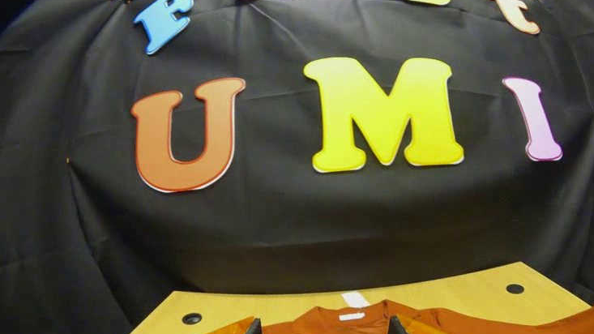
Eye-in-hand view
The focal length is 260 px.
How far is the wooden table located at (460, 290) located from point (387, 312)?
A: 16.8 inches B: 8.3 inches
B
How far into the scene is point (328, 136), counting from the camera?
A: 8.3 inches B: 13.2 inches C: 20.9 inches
C
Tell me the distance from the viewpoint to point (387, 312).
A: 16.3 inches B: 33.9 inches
A
